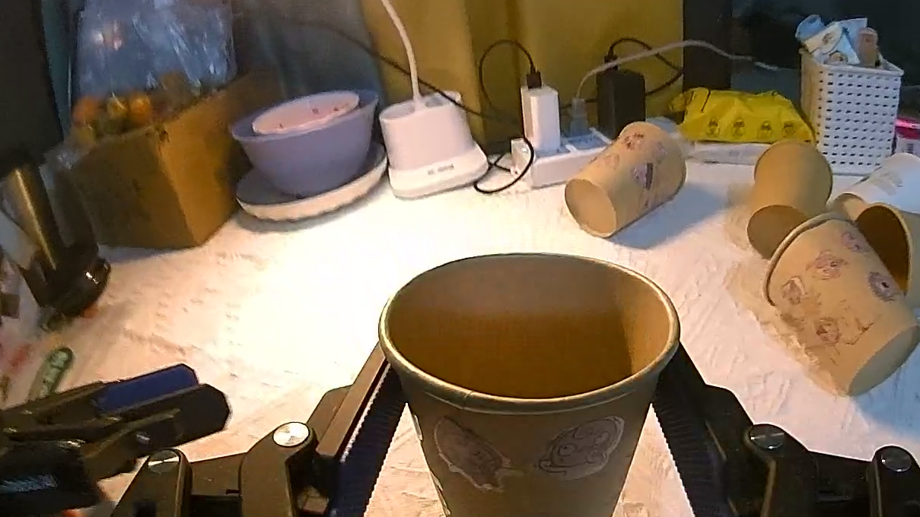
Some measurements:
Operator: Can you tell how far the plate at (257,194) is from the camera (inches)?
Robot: 17.2 in
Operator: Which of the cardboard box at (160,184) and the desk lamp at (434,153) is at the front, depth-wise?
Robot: the cardboard box
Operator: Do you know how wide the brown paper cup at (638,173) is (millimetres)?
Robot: 58 mm
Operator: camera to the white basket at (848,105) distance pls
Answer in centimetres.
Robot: 37.2 cm
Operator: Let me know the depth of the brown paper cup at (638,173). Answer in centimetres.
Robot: 34.5 cm
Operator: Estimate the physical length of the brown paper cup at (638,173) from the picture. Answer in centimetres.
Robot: 10.2 cm
